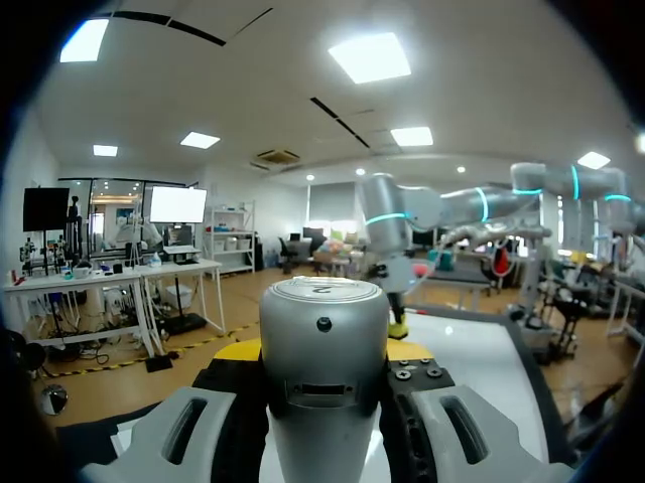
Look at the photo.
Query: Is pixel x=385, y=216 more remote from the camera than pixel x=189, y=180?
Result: No.
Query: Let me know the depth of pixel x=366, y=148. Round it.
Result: 3.6 m.
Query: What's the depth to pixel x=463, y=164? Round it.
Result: 3.4 m.
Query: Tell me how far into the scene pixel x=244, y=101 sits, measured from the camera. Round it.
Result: 2.0 m.
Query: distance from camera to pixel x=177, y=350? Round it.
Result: 1.4 m.
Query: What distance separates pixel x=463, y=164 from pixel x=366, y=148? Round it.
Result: 2.0 m.
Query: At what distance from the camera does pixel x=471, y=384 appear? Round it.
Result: 0.3 m.
